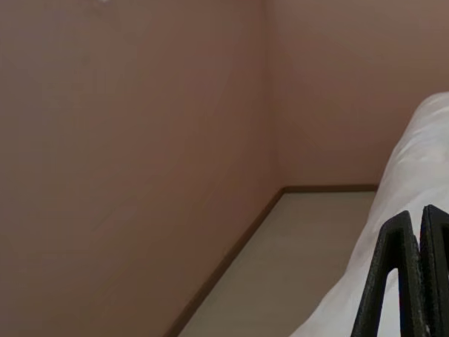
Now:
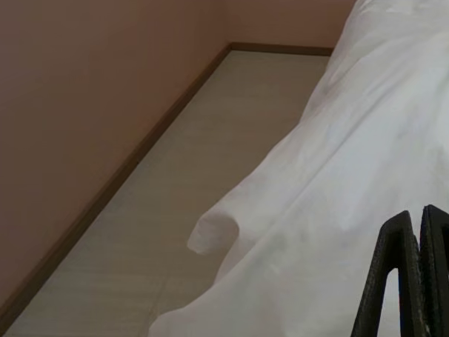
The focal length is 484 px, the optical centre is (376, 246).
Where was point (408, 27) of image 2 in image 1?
[440, 177]
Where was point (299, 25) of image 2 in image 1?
[344, 166]
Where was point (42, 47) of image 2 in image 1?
[126, 211]
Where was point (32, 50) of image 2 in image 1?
[119, 215]
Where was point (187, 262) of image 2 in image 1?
out of view
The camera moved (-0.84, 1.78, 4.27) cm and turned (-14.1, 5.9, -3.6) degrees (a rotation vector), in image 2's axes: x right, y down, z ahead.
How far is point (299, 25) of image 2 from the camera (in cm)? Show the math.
In image 1: (344, 166)
Lens distortion: small
Without the rotation = (344, 166) rotated by (14.1, -5.9, 3.6) degrees = (298, 30)
Disparity in y = 30 − 25 = 5 px, too small to triangulate
Estimated depth ≈ 247.4 cm
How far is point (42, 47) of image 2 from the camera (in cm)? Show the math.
In image 1: (126, 211)
Lens distortion: too large to triangulate
Estimated depth ≈ 104.3 cm
